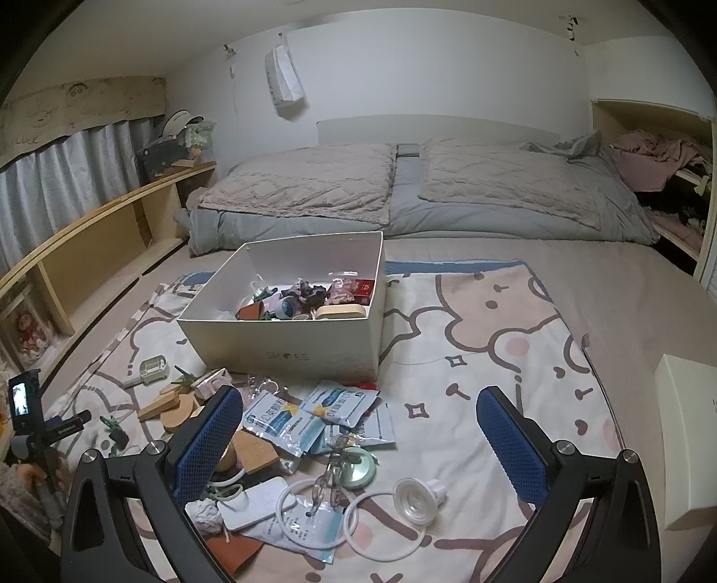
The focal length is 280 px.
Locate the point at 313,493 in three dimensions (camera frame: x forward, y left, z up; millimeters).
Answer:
(242, 51, -195)

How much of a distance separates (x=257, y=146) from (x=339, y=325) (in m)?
1.214

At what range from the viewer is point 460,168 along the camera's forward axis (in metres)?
0.808

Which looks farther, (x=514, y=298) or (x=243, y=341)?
(x=514, y=298)

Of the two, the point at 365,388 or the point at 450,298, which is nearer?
the point at 365,388

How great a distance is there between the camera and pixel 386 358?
1.341ft

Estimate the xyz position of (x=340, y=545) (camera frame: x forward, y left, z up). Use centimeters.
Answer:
(19.4, 2.0, -22.9)

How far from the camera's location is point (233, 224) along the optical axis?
84.4cm

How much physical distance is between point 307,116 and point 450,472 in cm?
133.6

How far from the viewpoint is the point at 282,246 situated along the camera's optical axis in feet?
1.837

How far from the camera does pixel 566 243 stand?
0.708m

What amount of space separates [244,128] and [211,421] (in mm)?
1423

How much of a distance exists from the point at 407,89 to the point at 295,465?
4.311 feet

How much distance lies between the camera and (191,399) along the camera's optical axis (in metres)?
0.348

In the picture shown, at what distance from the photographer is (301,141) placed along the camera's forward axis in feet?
3.559

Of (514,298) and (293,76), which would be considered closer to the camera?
(514,298)

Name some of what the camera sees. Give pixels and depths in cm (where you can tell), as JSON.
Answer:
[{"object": "white flat case", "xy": [256, 502], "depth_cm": 21.9}, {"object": "white shoe box", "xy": [287, 350], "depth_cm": 36.3}, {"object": "green disc", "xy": [363, 467], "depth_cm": 26.2}, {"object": "white lid", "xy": [686, 449]}, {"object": "clear plastic funnel", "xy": [417, 496]}]

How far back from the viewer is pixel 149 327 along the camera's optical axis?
1.689ft
